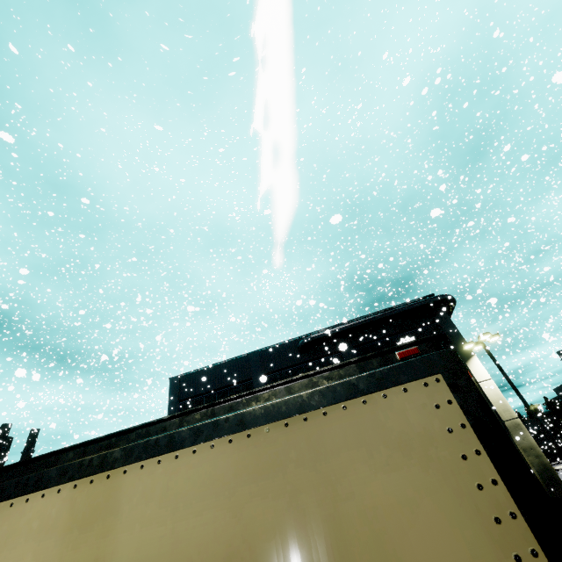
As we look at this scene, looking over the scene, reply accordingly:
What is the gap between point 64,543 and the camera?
1.64 m

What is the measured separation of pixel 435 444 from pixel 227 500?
114 centimetres

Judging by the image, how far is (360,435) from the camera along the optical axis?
1.54m

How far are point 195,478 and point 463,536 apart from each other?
1.36 meters

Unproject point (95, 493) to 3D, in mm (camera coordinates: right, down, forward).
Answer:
(-1159, 1328, 1753)

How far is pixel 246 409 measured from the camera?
5.86ft

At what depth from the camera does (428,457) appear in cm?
141

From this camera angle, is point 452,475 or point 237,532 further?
point 237,532

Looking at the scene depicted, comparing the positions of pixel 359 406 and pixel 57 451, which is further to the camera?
pixel 57 451

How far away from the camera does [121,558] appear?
59.8 inches

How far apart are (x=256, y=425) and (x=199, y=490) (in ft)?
1.51

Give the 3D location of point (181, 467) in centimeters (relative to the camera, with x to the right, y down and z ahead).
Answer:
(-60, 113, 170)

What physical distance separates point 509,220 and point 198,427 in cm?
1036

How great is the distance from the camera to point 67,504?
176 centimetres

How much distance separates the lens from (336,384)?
172cm

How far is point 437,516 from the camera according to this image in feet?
4.20

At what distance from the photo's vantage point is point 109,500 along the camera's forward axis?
5.61ft

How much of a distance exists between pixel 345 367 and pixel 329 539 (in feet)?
2.77

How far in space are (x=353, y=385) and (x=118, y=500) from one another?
1.58 meters

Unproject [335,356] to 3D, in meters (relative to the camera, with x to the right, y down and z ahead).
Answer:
(4.60, 6.30, 23.56)

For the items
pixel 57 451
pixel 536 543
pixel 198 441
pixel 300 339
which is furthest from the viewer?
pixel 300 339

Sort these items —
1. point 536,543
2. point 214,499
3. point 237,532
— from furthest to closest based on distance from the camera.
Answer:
point 214,499 → point 237,532 → point 536,543

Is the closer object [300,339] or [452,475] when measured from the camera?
[452,475]
